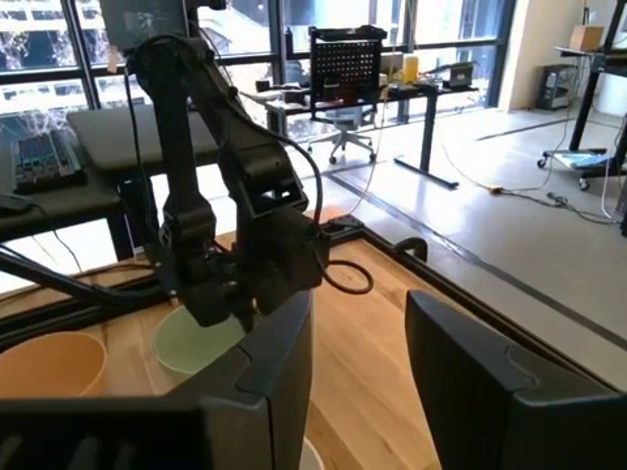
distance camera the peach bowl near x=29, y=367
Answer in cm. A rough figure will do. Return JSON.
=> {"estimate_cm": 56}
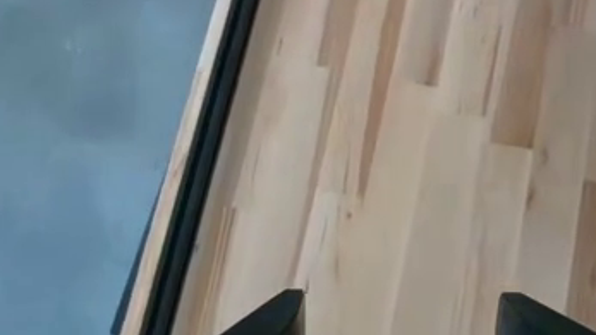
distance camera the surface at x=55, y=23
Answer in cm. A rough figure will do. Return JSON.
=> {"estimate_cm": 175}
